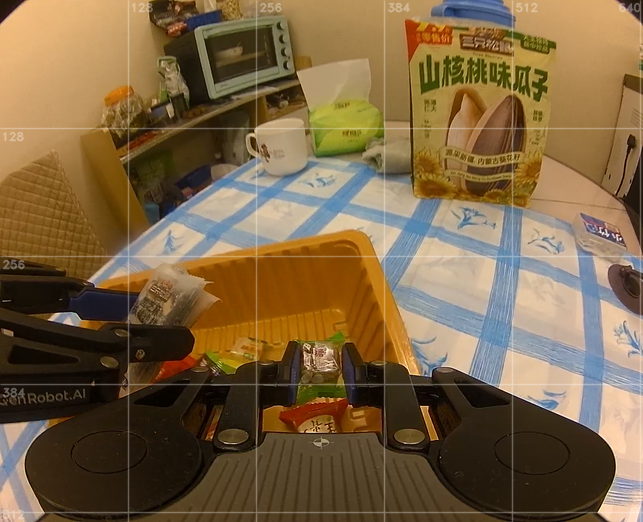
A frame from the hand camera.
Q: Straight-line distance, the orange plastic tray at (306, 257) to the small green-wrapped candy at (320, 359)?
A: Roughly 126 mm in a straight line.
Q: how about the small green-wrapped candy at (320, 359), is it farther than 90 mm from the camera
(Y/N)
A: Y
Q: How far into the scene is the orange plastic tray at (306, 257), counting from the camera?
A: I'd estimate 249 mm.
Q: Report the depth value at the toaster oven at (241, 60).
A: That's 901 mm.
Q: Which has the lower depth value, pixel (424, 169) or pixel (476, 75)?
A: Pixel (476, 75) is nearer.
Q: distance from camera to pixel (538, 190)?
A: I'd say 392 mm.
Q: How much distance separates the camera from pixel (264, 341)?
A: That's 255 mm.
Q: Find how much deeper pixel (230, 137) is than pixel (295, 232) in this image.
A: Something like 741 mm.
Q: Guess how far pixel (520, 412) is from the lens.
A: 56 mm from the camera.
